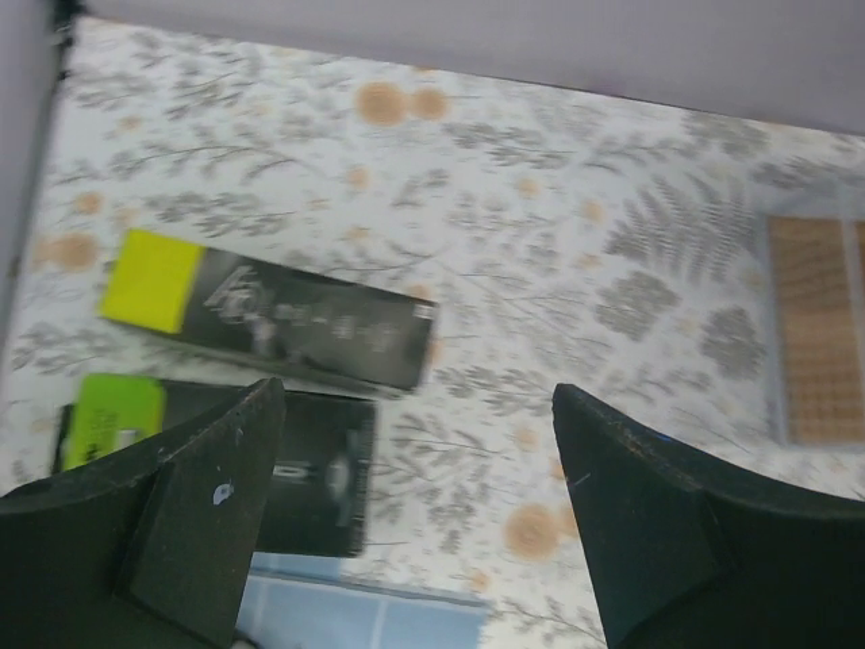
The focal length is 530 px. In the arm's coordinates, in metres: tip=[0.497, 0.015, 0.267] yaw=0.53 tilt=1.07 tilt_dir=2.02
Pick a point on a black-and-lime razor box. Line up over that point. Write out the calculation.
Black-and-lime razor box: pixel (277, 318)
Spot straight below the gripper: (374, 412)
Error right in the picture ~ -0.058 m
Error up in the picture ~ 0.050 m
Picture right, in the arm's axes = (cos(yaw), sin(yaw)) = (cos(0.53), sin(0.53)) = (0.863, 0.506)
Picture up, in the arm's axes = (-sin(yaw), cos(yaw)) = (-0.506, 0.863)
Move = error right * picture right + error up * picture up = -0.058 * (0.863, 0.506) + 0.050 * (-0.506, 0.863) = (-0.075, 0.014) m
Goal = tip + move = (0.497, 0.015) + (-0.075, 0.014) = (0.422, 0.029) m
Length of the move = sqrt((-0.075)**2 + 0.014**2) = 0.076 m
Lined up to begin with (within 0.02 m)? 0.076 >= 0.02, so no
